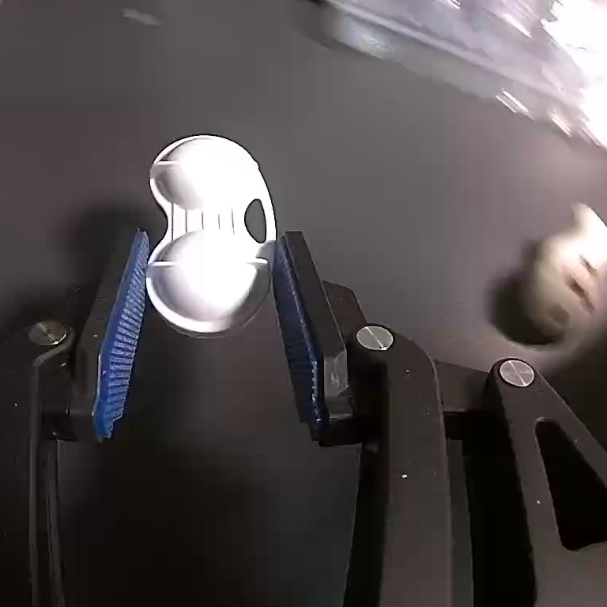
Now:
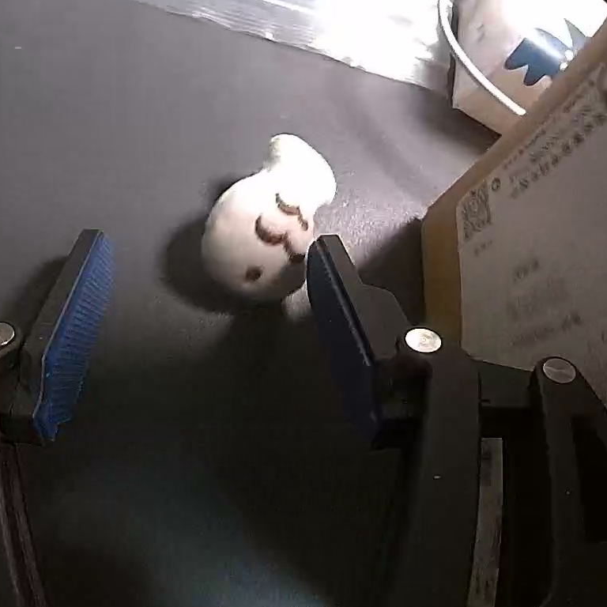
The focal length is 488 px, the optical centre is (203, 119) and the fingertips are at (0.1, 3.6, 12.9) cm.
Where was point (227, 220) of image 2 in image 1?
[549, 273]
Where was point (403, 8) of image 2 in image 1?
out of view
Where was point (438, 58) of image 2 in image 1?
out of view
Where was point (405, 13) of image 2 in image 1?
out of view
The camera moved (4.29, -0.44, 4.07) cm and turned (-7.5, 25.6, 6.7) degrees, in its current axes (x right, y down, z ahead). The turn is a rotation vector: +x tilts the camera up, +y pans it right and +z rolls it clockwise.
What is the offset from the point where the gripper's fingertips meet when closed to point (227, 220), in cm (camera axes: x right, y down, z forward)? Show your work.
Same point in image 1: (549, 273)
Lens distortion: too large to triangulate
Depth ~ 12.3 cm
Right of the camera = (x - centre x) * depth / focal length = (227 - 203) * 12.3 / 488 = 0.6 cm
Down from the camera = (y - centre y) * depth / focal length = (220 - 119) * 12.3 / 488 = 2.5 cm
From the fingertips = (right, down, depth) - fingertips = (0.6, 2.5, 12.3) - (0.1, 3.6, 12.9) = (0.5, -1.1, -0.6) cm
Is that point where the fingertips would close? maybe
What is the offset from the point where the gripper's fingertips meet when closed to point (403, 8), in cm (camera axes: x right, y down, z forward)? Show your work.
Same point in image 1: out of view, so can't triangulate
Depth ~ 20.9 cm
Right of the camera ~ 9.3 cm
Down from the camera ~ -5.2 cm
From the fingertips = (right, down, depth) - fingertips = (9.3, -5.2, 20.9) - (0.1, 3.6, 12.9) = (9.2, -8.8, 8.0) cm
Is that point where the fingertips would close? no
